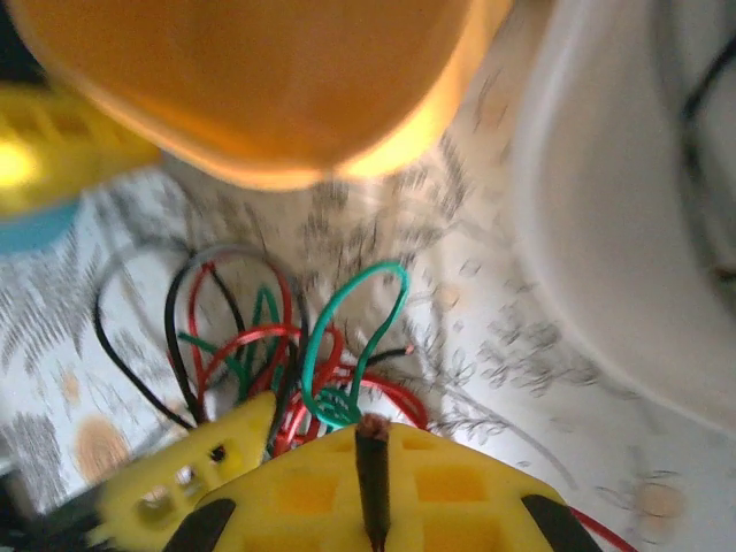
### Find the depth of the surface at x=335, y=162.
Its depth is about 0.111 metres.

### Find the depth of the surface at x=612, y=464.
Its depth is about 0.146 metres.

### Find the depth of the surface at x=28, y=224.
Its depth is about 0.216 metres.

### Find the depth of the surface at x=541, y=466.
Its depth is about 0.155 metres.

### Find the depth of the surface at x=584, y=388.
Its depth is about 0.148 metres.

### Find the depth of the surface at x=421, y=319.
Its depth is about 0.168 metres.

